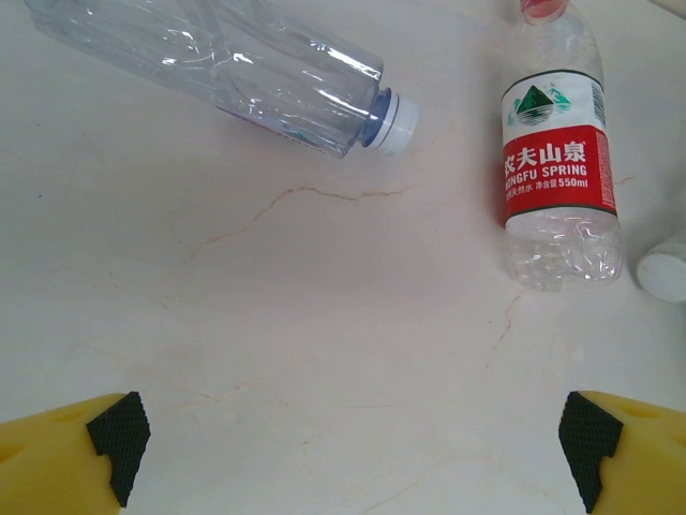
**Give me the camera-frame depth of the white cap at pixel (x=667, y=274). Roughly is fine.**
11 inches.

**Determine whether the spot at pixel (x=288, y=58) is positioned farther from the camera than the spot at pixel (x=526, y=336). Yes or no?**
No.

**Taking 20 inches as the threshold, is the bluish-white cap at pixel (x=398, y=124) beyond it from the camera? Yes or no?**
No.

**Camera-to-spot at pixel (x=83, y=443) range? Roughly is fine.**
3 inches.

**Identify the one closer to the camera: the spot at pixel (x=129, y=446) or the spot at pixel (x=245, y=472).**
The spot at pixel (x=129, y=446).

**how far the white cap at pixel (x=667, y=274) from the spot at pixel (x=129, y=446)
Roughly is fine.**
13 inches.

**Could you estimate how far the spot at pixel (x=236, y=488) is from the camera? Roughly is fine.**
7 inches.

